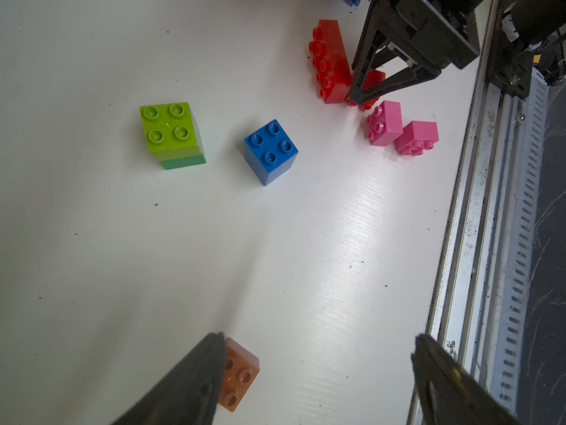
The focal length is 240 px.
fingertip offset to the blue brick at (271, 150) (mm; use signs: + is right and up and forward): [-37, 43, 126]
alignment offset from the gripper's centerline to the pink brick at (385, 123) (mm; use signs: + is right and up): [66, 54]
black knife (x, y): No black knife in this image
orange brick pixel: (240, 371)
